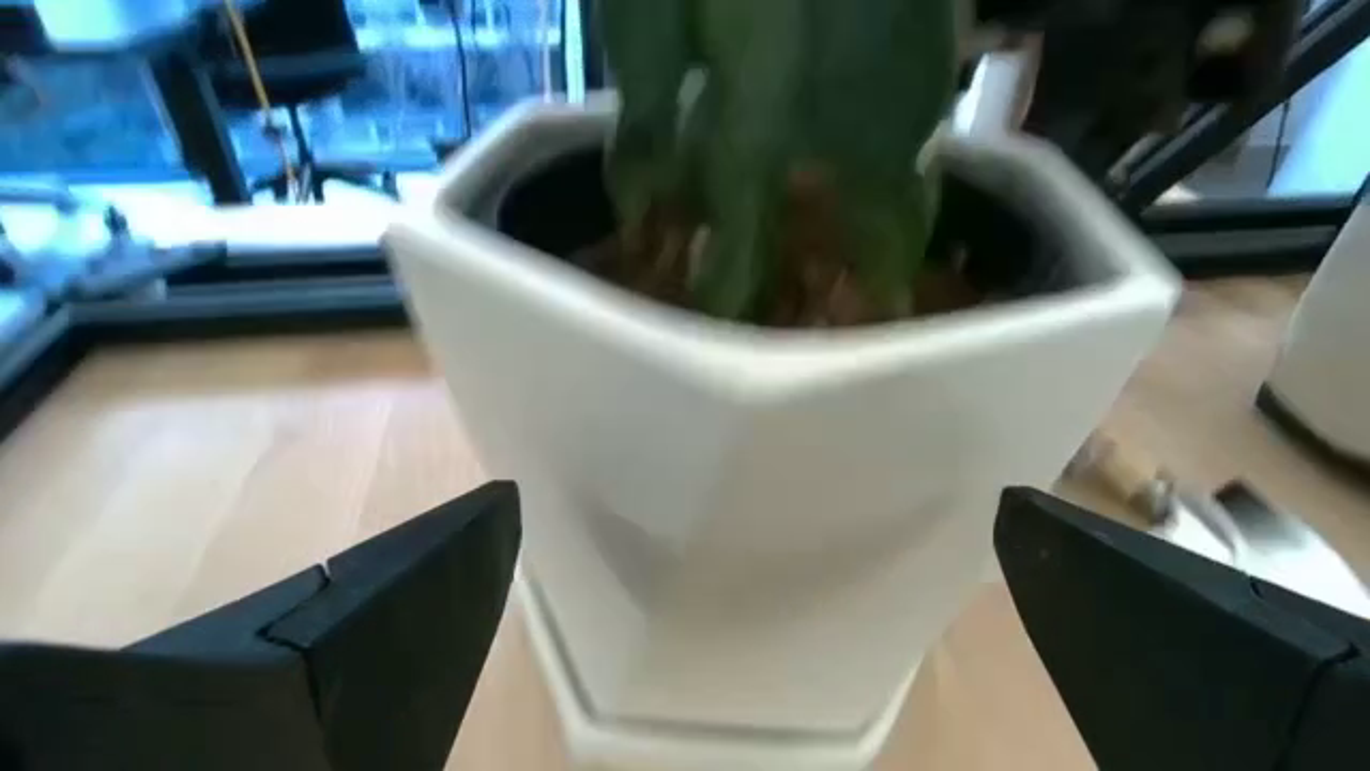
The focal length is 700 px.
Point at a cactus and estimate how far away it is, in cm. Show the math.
Pixel: (767, 159)
Endpoints: (609, 159), (927, 159)
Apparent size = 927 - 609 = 318 px
Actual size ≈ 5.6 cm
Distance = focal length × actual size / apparent size = 700 × 5.6 / 318 = 12.3 cm
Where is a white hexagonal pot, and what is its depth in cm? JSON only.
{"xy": [763, 470], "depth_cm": 9.3}
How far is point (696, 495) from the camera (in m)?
0.097
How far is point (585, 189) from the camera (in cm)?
15.3
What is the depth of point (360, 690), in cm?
6.6
